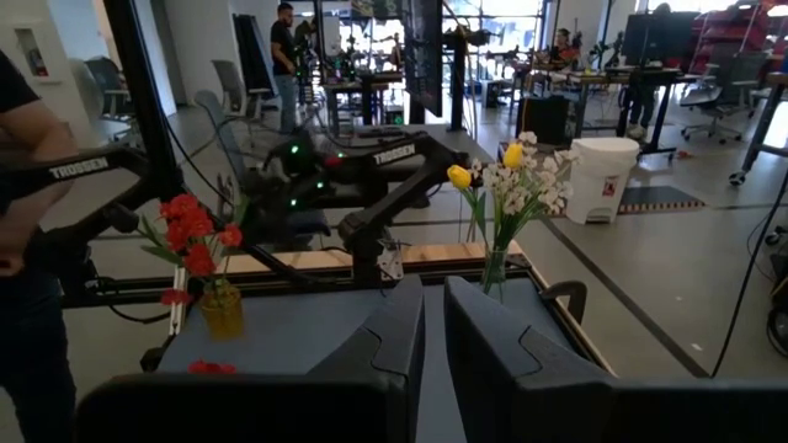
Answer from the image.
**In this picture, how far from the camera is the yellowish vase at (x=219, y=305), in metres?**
0.722 m

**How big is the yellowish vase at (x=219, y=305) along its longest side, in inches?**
4.0 in

